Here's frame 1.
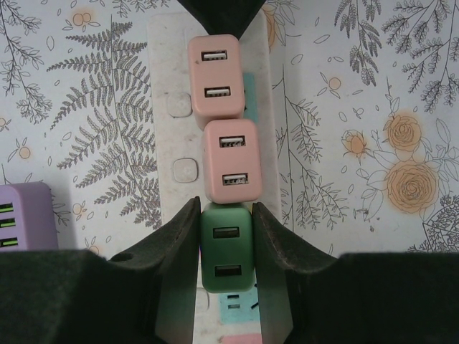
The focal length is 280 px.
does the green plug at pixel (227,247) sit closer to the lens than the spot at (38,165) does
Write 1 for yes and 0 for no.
1
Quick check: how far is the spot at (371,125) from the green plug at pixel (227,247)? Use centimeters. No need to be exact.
approx. 15 cm
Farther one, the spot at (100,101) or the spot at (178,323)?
the spot at (100,101)
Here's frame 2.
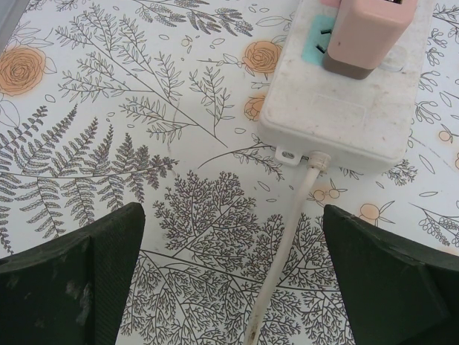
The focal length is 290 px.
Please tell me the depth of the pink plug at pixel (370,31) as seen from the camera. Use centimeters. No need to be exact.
approx. 13 cm
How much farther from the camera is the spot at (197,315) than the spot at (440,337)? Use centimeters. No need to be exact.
approx. 9 cm
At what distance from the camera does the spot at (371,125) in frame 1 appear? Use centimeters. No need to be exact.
approx. 21 cm
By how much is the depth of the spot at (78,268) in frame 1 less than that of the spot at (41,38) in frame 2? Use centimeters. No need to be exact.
18 cm
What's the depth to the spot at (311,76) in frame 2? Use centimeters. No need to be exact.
approx. 16 cm
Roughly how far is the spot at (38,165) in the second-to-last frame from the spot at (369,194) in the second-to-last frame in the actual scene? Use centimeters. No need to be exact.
approx. 25 cm
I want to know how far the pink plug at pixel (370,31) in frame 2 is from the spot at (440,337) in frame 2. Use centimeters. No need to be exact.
approx. 12 cm
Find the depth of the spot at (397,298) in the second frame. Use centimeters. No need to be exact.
approx. 8 cm
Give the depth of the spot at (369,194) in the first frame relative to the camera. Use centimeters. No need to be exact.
approx. 21 cm
